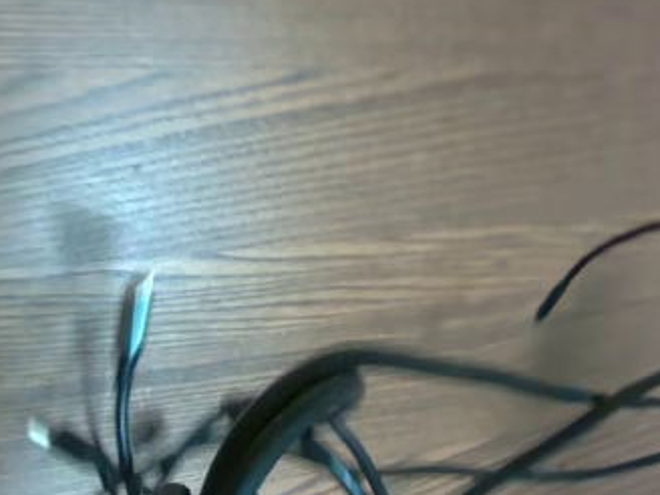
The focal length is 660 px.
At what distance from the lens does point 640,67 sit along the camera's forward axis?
0.61m

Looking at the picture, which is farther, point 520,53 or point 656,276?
point 656,276

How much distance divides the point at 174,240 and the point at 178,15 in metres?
0.15

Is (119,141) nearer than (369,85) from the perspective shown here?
Yes

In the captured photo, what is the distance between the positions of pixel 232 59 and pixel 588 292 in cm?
35.0

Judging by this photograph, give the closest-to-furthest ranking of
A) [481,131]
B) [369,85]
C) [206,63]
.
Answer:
[206,63] → [369,85] → [481,131]

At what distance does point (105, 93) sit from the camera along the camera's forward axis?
1.309 ft

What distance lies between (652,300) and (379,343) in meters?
0.27

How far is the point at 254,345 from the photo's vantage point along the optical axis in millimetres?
441

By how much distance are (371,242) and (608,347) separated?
0.24 metres

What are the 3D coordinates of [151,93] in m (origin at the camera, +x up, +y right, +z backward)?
(0.099, -0.114, -0.413)

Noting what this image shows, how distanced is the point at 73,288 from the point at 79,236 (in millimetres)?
33

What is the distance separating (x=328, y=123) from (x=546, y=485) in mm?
343

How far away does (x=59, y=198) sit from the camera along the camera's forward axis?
0.38 metres

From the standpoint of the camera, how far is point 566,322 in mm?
568

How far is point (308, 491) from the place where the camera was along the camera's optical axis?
45.8 cm

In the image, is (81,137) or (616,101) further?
(616,101)

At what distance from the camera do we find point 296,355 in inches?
17.93

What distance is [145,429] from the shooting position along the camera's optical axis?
0.41m

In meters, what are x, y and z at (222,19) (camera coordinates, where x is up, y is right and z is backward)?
(0.151, -0.072, -0.437)

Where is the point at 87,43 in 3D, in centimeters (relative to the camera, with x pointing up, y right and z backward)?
(12.7, -15.0, -39.5)

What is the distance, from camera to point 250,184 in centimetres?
44.3

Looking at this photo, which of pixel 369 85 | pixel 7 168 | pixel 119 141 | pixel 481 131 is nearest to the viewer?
pixel 7 168
